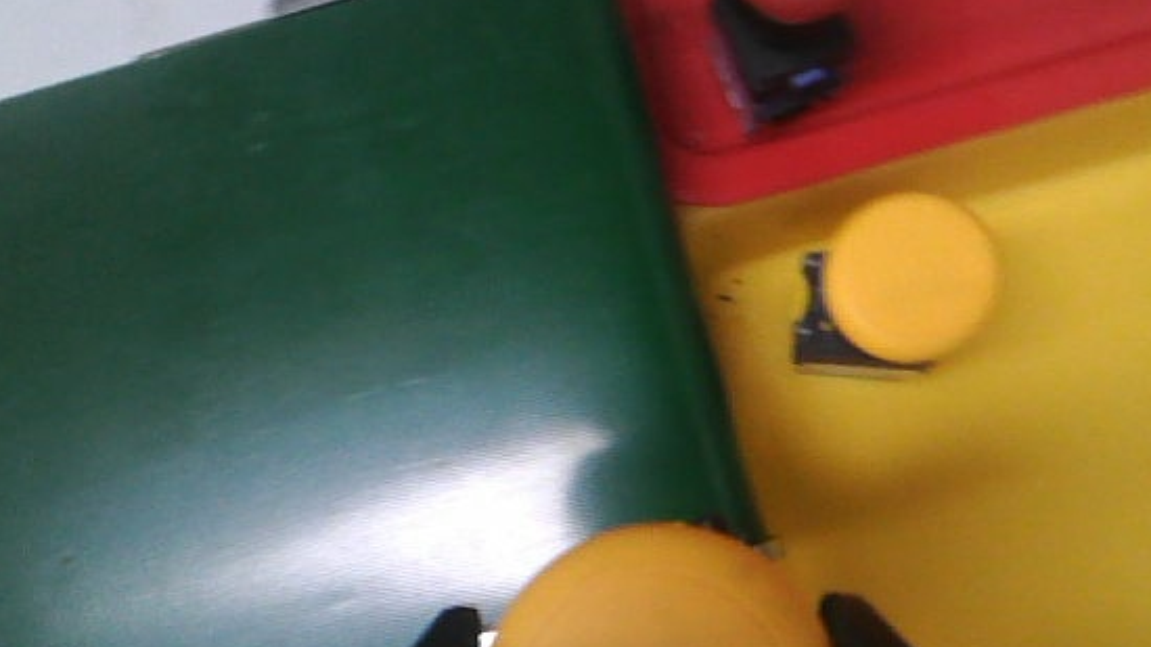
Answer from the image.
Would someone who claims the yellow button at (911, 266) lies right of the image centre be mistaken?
No.

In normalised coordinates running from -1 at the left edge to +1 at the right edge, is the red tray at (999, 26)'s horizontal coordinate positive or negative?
Positive.

